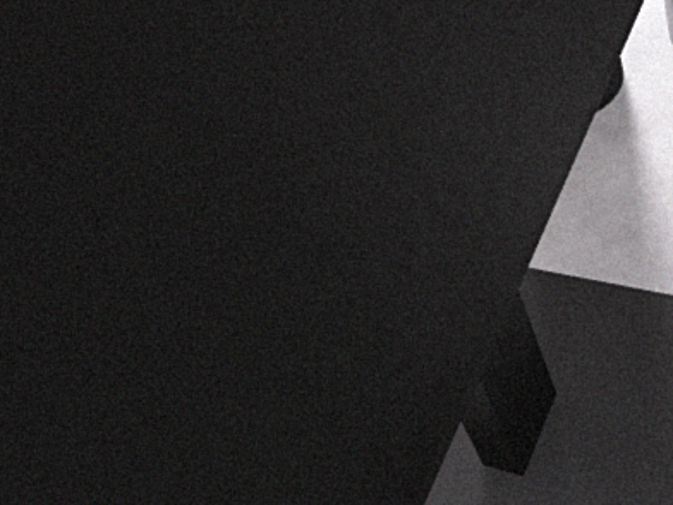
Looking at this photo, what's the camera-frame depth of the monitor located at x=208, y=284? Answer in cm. ~36.9cm
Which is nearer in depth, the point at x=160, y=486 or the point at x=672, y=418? the point at x=160, y=486
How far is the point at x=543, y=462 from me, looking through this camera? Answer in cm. ~67.0cm
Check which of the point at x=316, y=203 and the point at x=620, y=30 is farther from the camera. the point at x=620, y=30
